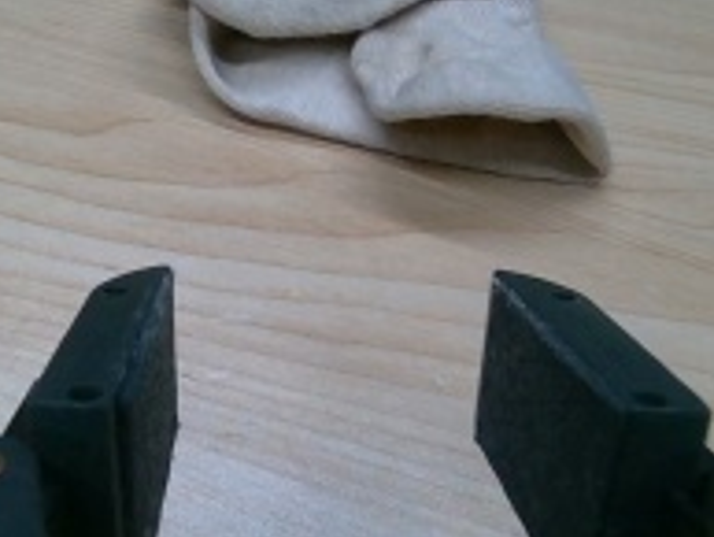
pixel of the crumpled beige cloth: (390, 20)
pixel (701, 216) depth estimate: 7.9 in
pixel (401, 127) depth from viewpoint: 8.3 in
